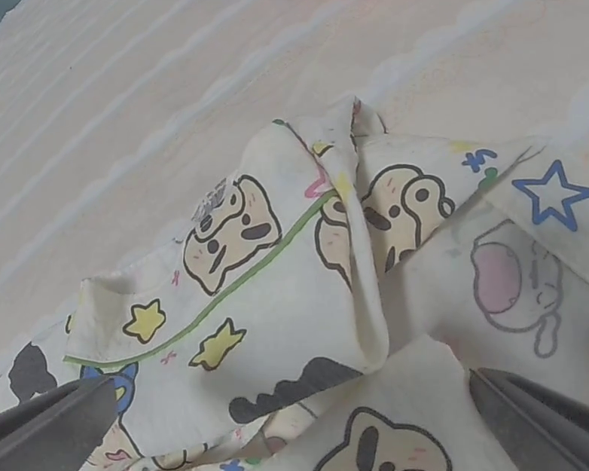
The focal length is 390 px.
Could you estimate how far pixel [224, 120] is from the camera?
8.7 in
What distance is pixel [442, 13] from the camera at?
7.1 in
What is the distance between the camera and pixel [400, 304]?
5.6 in
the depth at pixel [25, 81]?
17.8 in
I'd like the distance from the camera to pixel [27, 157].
13.3 in
